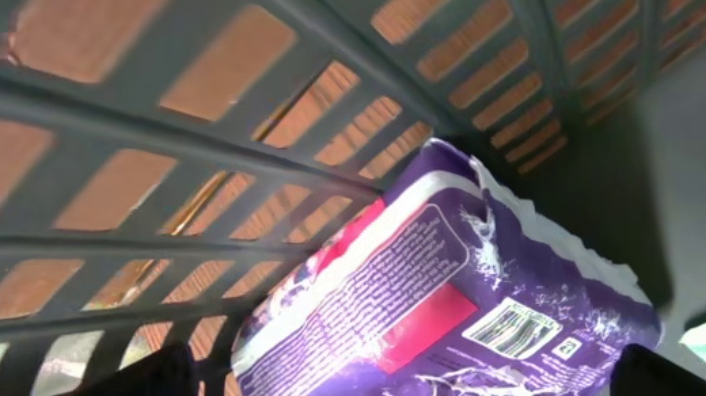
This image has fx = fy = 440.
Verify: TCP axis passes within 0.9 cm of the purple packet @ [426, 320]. No
